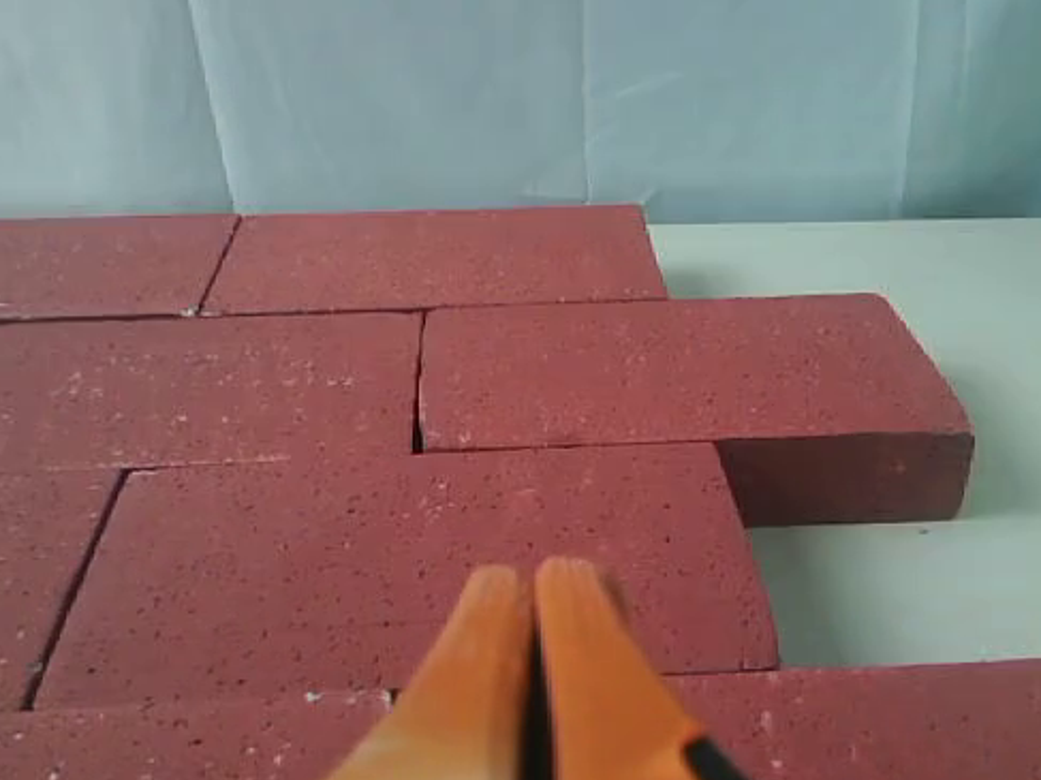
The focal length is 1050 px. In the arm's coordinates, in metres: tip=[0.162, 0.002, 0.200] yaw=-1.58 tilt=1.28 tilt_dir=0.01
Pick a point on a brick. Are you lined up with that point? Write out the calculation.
Brick: pixel (834, 422)
Going straight down, the gripper lands: below the image
Offset right in the image ≈ 0.117 m
Offset up in the image ≈ 0.262 m
Image right, in the arm's axes = (cos(yaw), sin(yaw)) = (cos(-1.58), sin(-1.58)) = (-0.009, -1.000)
Image up, in the arm's axes = (-sin(yaw), cos(yaw)) = (1.000, -0.009)
Move = offset right * image right + offset up * image up = 0.117 * (-0.009, -1.000) + 0.262 * (1.000, -0.009) = (0.261, -0.119) m
Target = tip + move = (0.162, 0.002) + (0.261, -0.119) = (0.423, -0.117) m
Length of the move = sqrt(0.261^2 + (-0.119)^2) = 0.287 m
Lined up (within 0.02 m)? 0.287 >= 0.02, so no
